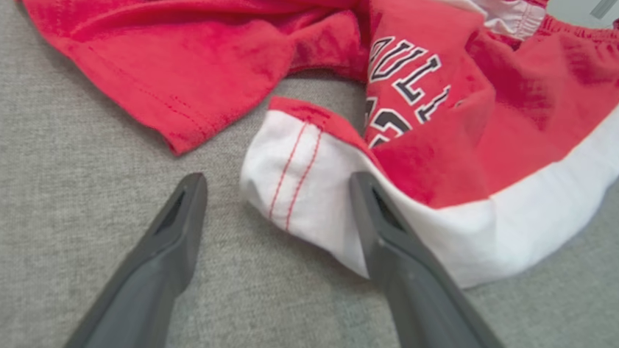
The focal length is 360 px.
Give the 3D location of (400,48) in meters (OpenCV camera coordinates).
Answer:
(0.035, -0.048, 0.139)

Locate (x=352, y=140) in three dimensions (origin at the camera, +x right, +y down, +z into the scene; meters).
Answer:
(0.012, -0.010, 0.104)

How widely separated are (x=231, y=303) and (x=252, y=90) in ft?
0.270

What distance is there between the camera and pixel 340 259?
10.9 centimetres

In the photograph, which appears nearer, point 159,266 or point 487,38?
point 159,266

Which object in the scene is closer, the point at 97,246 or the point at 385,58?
the point at 97,246

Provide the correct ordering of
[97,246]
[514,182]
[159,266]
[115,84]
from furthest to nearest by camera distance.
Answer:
[514,182], [115,84], [97,246], [159,266]

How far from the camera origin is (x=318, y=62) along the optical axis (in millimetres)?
163

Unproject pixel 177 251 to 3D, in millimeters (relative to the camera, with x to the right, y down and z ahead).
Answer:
(-28, 17, 77)

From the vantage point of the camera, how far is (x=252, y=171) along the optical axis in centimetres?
10.1

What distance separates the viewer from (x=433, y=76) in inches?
5.21

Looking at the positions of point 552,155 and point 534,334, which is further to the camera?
point 552,155

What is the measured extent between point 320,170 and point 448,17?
0.110 meters

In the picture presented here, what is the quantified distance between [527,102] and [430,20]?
0.218 feet

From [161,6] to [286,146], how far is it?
0.098 m

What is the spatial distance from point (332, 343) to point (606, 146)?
175mm

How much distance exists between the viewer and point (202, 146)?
127 mm

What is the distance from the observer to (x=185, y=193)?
0.305 ft

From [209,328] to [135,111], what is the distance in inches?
2.89

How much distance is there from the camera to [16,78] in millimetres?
121

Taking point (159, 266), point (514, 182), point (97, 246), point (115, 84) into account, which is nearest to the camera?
point (159, 266)

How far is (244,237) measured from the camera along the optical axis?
0.367ft

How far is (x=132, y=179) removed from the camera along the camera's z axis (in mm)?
111
